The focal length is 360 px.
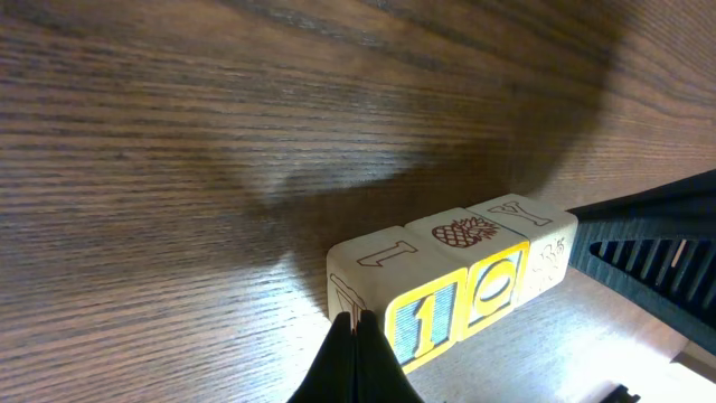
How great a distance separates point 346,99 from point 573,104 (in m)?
0.119

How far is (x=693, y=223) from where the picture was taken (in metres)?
0.121

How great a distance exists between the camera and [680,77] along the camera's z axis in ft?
0.724

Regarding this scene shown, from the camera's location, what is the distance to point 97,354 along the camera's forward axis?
3.31 inches

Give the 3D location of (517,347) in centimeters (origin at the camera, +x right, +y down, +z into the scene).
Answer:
(9.4, 8.6, 21.4)

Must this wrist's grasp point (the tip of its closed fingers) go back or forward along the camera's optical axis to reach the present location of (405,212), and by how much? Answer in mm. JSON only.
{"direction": "forward", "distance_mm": 29}

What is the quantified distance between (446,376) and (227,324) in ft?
0.406

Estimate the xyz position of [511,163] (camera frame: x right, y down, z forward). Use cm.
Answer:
(6.3, -1.6, 15.0)

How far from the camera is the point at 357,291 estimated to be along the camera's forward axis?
9.8 centimetres

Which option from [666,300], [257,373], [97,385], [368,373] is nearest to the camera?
[368,373]

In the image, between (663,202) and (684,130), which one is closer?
(663,202)

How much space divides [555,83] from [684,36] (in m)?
0.126

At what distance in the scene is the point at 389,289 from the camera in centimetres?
9.4

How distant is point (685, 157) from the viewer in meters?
0.273

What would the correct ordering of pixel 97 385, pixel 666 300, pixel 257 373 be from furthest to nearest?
pixel 666 300 → pixel 257 373 → pixel 97 385

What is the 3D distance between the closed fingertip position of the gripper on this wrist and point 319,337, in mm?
31

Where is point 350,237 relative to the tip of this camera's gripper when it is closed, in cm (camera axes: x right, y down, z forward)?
(-0.2, -2.3, 2.0)

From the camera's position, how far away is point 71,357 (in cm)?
8.1

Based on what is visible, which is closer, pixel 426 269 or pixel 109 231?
pixel 109 231

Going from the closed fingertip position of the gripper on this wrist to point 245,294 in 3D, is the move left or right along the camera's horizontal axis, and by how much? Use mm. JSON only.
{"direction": "left", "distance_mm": 31}

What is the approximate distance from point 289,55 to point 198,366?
0.283 feet

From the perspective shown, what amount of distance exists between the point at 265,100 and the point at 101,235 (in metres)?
0.046

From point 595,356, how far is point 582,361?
0.029 meters

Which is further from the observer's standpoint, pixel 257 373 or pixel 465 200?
pixel 465 200

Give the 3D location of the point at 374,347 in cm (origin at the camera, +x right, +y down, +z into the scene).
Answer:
(0.3, 3.0, 7.5)

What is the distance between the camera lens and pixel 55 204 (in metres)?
0.071

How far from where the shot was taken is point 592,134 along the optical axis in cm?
18.1
